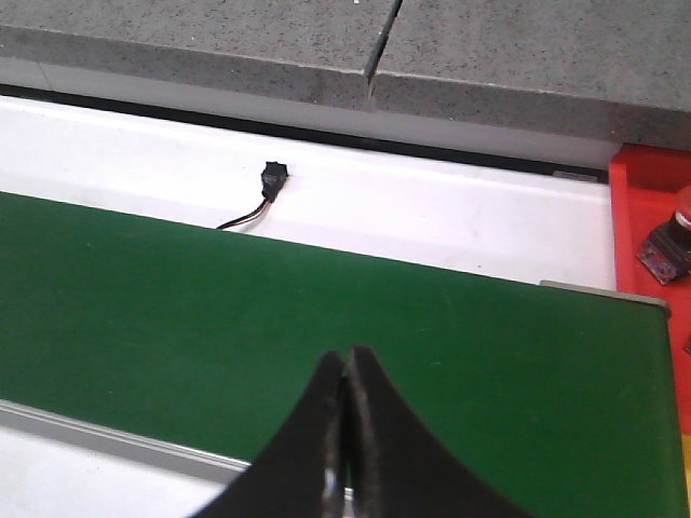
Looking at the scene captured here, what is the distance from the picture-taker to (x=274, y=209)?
1.579 feet

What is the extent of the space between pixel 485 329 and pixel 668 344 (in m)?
0.11

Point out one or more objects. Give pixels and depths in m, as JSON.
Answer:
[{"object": "red tray", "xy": [648, 199], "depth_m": 0.465}]

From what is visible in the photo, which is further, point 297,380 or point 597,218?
point 597,218

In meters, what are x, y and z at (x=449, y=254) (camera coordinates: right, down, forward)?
(0.090, 0.006, 0.444)

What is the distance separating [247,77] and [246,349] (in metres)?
0.27

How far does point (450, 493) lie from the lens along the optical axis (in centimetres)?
6.3

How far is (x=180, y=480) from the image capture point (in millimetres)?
348

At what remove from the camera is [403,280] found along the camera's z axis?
1.138ft

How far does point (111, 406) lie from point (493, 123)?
357 millimetres

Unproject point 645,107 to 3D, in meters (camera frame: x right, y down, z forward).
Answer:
(0.228, -0.105, 0.405)

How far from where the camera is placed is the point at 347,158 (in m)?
0.52

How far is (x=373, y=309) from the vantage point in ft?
1.10

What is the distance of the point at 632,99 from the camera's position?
407 millimetres

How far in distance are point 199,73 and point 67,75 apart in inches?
6.98

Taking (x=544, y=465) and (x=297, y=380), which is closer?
(x=544, y=465)

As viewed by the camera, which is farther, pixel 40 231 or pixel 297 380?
pixel 40 231

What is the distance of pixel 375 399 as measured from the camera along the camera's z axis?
88 mm
